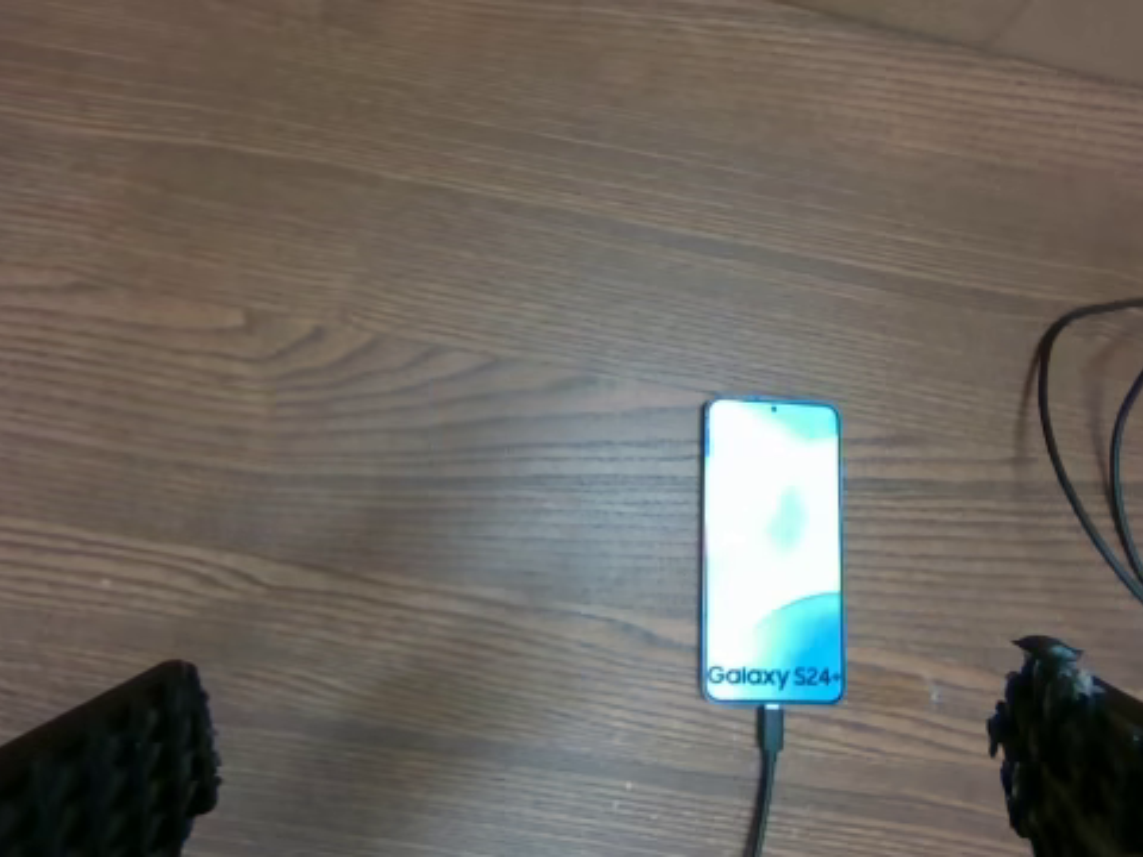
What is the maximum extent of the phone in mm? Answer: 156
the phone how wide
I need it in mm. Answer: 74
